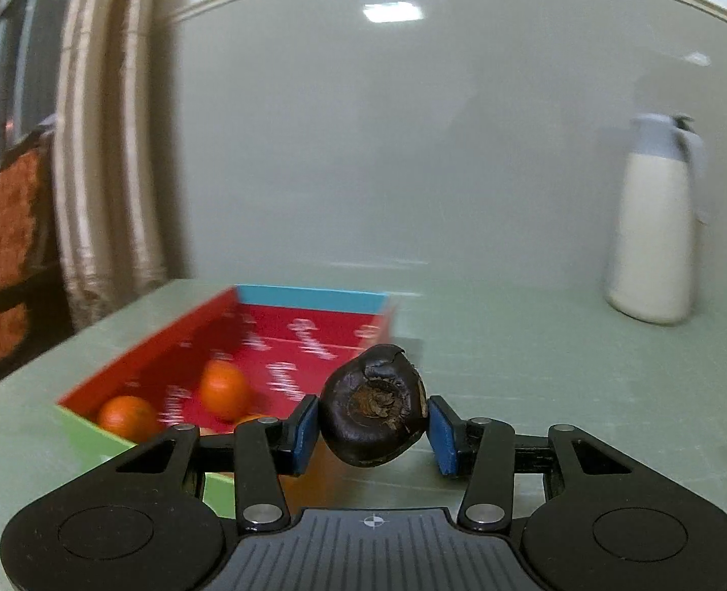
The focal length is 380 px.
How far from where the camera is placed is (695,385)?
243mm

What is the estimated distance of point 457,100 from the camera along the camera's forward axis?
476mm

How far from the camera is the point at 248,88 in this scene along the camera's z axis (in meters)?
0.549

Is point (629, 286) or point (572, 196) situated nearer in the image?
point (629, 286)

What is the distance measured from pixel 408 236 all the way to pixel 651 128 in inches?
14.96

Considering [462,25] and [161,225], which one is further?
[161,225]

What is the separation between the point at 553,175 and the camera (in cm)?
47.2

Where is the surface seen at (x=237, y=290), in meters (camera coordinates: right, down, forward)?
(-0.129, -0.006, 0.374)

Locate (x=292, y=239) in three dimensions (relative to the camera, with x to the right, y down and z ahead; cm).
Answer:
(-11.5, -9.1, 61.0)

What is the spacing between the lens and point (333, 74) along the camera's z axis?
1.673 ft

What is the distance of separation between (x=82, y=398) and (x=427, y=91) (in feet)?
1.762

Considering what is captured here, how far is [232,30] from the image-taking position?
521 mm

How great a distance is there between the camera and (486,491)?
0.065m

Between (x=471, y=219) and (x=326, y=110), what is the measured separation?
273mm

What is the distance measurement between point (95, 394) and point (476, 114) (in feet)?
1.774

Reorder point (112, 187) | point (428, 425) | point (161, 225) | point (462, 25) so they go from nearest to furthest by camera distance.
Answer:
point (428, 425) < point (462, 25) < point (112, 187) < point (161, 225)

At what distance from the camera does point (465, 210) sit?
523 millimetres
